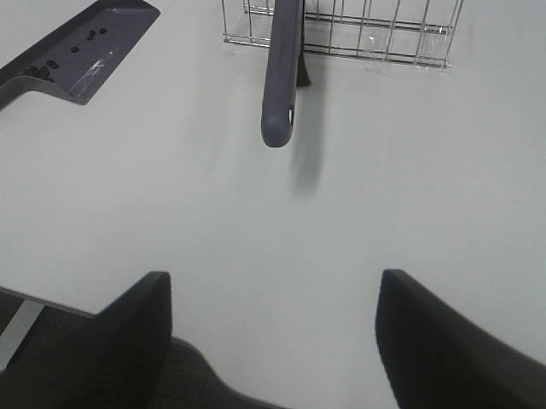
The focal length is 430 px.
Tell me if the spot at pixel column 153, row 177 is beyond 30 centimetres from the camera.
yes
Determine the distance from the spot at pixel column 189, row 203 to the spot at pixel column 496, row 114. Roughly is fine. Don't use digits.
thirty-six centimetres
How far is the spot at pixel column 259, row 230 located from the spot at pixel column 153, row 177? Roughly is fine. Don't use digits.
thirteen centimetres
the spot at pixel column 189, row 203 or the spot at pixel column 287, row 54 nearer to camera
the spot at pixel column 287, row 54
